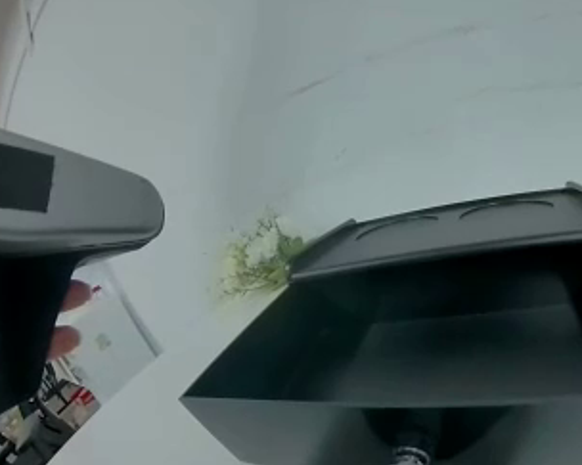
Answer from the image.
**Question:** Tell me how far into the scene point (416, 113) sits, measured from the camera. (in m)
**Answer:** 0.437 meters.

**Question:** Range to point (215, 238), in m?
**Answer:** About 0.781 meters.

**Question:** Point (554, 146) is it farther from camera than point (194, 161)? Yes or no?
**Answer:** No

